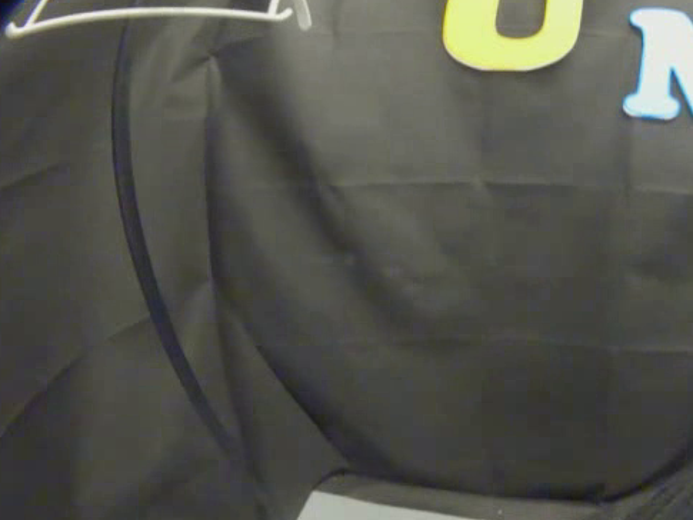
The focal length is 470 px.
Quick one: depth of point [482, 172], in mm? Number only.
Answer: 861
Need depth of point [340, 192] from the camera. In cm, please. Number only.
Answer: 97.3
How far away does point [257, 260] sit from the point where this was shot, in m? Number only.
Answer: 1.078
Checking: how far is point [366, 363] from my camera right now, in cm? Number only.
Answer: 108.0
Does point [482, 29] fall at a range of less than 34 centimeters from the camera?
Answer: No.
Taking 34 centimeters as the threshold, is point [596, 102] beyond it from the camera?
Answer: Yes.
